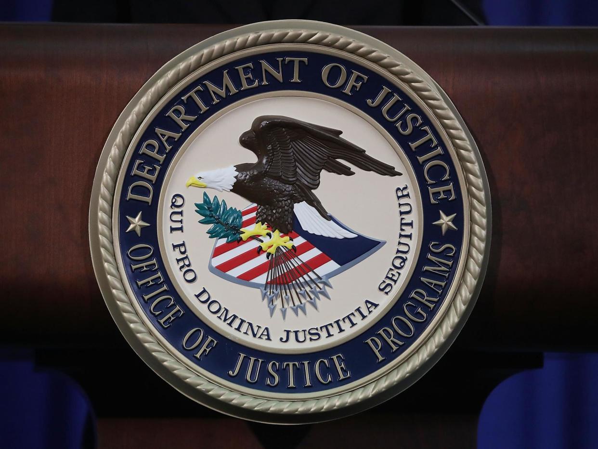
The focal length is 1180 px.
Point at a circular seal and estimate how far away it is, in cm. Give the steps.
Pixel: (290, 221)
Edge pixels: (263, 419), (317, 24)
Size in pixels = √((317 - 263)² + (419 - 24)²) = 399 px
Actual size ≈ 37.5 cm
Distance from the camera = focal length × actual size / size in pixels = 1180 × 37.5 / 399 = 110.9 cm
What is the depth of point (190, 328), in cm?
110.3
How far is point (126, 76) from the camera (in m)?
1.14
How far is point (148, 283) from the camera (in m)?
1.11
